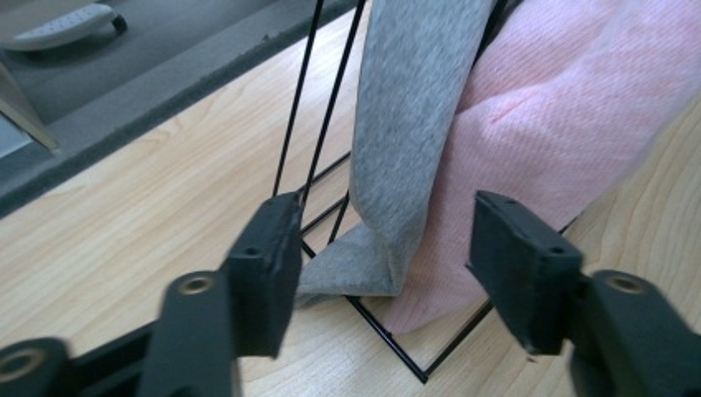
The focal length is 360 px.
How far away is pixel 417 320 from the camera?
19.6 cm

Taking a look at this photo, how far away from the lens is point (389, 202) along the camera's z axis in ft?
0.414

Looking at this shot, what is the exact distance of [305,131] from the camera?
0.322 m

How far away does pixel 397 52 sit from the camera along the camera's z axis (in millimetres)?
106

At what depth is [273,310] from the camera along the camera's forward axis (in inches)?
2.90

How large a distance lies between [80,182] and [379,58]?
0.316 meters

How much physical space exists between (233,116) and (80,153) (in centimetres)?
108.9

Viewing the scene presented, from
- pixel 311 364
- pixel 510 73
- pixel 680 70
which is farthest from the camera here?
pixel 311 364

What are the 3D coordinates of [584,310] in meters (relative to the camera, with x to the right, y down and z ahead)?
(0.044, 0.021, 0.067)

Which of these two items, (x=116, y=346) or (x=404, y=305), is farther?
(x=404, y=305)

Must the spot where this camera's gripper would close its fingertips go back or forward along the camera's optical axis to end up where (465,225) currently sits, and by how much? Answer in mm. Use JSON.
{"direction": "forward", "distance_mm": 19}

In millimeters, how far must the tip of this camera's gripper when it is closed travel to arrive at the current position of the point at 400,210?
17

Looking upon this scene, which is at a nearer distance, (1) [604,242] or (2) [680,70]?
(2) [680,70]

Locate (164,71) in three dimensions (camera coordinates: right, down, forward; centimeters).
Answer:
(-68.8, -46.8, 131.4)

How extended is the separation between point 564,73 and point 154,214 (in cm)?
28.9

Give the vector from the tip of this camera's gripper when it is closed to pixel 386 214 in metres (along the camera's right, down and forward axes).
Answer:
(0.003, -0.002, 0.015)

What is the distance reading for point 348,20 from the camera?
41.0 cm

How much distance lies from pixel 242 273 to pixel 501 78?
0.328ft

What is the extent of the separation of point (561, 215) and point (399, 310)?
0.111m

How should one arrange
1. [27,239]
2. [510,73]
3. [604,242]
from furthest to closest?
1. [27,239]
2. [604,242]
3. [510,73]

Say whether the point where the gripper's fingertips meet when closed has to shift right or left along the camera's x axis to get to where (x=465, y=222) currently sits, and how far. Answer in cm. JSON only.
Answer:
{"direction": "right", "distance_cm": 3.2}

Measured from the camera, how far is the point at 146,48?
1.398m

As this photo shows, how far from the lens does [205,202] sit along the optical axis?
287 mm

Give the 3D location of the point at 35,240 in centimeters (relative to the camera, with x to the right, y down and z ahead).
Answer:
(-24.8, 3.3, 27.9)

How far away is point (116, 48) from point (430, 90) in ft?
5.600

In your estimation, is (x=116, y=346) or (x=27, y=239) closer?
(x=116, y=346)

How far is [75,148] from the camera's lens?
3.739ft
